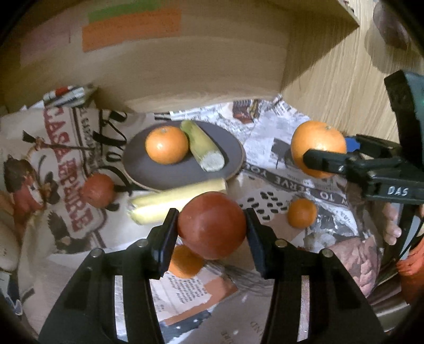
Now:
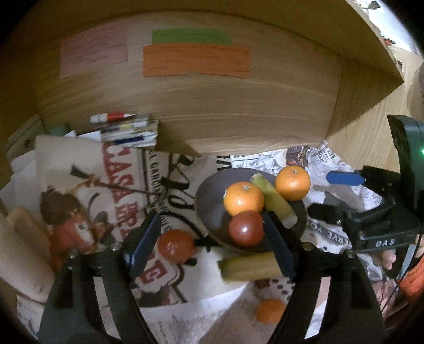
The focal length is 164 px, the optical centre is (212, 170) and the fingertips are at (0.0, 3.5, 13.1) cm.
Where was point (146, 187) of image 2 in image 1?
[80, 142]
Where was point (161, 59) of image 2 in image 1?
[97, 34]
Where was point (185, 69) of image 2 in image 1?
[117, 38]
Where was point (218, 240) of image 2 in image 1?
[140, 184]
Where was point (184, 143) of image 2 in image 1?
[123, 104]
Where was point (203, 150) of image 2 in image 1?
[141, 109]
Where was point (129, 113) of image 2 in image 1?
[72, 85]
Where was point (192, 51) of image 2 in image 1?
[123, 22]
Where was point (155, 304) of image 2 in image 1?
[79, 250]
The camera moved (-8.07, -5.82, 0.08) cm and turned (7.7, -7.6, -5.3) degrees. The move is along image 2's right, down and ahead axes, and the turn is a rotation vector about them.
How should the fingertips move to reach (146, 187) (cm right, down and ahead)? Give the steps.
In image 1: (80, 142)
Lens distortion: too large to triangulate
Depth ≈ 22.5 cm
Right of the camera ≈ -9.5 cm
Down from the camera ≈ 2.4 cm
From the fingertips = (right, down, depth) − fingertips = (-9.5, 2.4, 22.5) − (0.0, 3.5, 13.1) = (-9.5, -1.1, 9.4) cm
Would closing now pinch that exact spot? no
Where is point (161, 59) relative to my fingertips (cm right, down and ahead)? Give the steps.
In image 1: (97, 34)
Lens distortion: too large to triangulate
Depth ≈ 22.2 cm
Right of the camera ≈ -8.7 cm
Down from the camera ≈ -19.2 cm
From the fingertips = (right, down, depth) − fingertips = (-8.7, -19.2, 22.2) − (0.0, 3.5, 13.1) = (-8.7, -22.7, 9.1) cm
Would closing now pinch that exact spot? no
